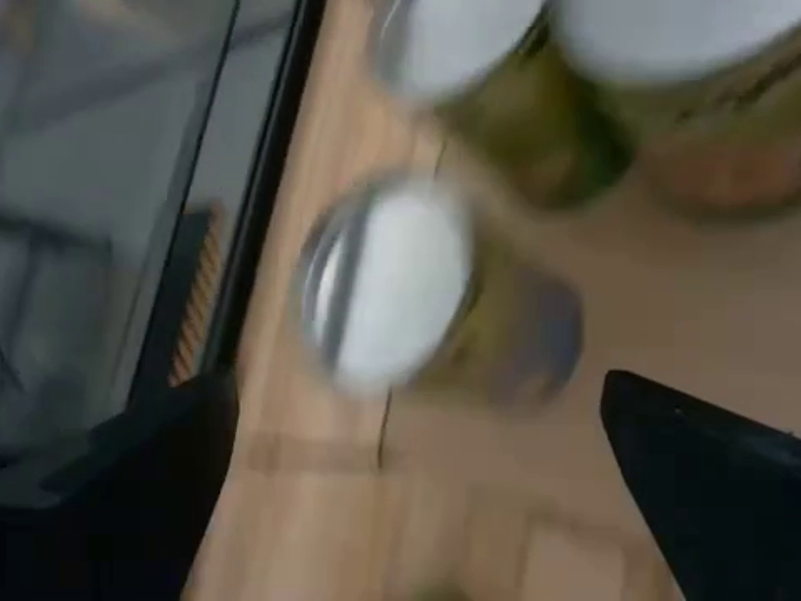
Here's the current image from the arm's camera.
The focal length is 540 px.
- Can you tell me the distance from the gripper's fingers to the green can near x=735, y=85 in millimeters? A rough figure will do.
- 96 mm.
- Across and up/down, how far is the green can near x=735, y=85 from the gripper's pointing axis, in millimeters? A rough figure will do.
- 67 mm right, 61 mm up.
